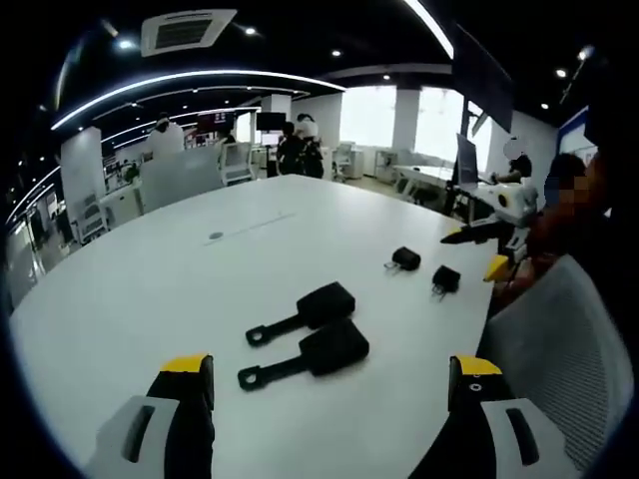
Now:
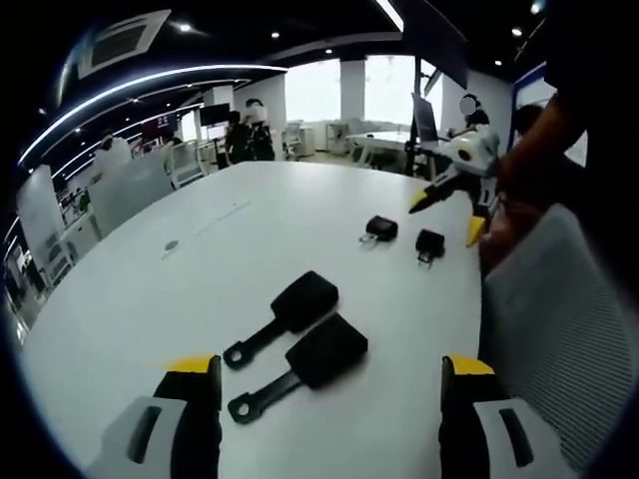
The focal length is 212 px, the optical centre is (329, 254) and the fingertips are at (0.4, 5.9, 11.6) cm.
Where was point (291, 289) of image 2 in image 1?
[315, 293]
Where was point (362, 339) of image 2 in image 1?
[365, 343]
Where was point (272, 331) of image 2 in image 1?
[292, 323]
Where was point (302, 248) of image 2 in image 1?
[332, 263]
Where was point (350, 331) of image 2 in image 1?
[357, 335]
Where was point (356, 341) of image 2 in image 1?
[360, 343]
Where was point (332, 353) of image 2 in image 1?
[337, 348]
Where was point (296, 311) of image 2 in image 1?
[316, 311]
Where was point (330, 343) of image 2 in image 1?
[339, 341]
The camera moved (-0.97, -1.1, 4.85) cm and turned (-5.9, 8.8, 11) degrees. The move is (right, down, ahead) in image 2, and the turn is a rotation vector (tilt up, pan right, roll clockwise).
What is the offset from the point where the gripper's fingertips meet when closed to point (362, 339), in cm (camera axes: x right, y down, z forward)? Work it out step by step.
In image 1: (365, 343)
Lens distortion: small
Corrected for the turn = (365, 343) rotated by (5.9, -8.8, -11) degrees = (345, 312)
Disparity in y = 312 - 339 = -27 px
Pixels from centre = 312 - 254 = 58 px
Depth = (focal length * move down - pixels from centre * move ahead) / disparity = (212 * (-1.1) - 58 * 4.85) / (-27) = (-233.2 - 281.3) / (-27) = -514.5 / (-27) = 19.1 cm
Right of the camera: about 3.3 cm
Down from the camera: about 8.2 cm
From the fingertips = (right, down, depth) - fingertips = (3.3, 8.2, 19.1) - (0.4, 5.9, 11.6) = (2.9, 2.3, 7.5) cm
Between the fingers? no
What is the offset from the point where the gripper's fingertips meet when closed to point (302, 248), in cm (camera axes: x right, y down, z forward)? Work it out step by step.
In image 1: (332, 263)
Lens distortion: small
Corrected for the turn = (332, 263) rotated by (5.9, -8.8, -11) degrees = (299, 244)
Disparity in y = 244 - 248 = -4 px, too small to triangulate
Depth by eye: about 36.2 cm
Right of the camera: about -4.7 cm
Down from the camera: about -0.9 cm
From the fingertips = (right, down, depth) - fingertips = (-4.7, -0.9, 36.2) - (0.4, 5.9, 11.6) = (-5.1, -6.8, 24.6) cm
Between the fingers? no
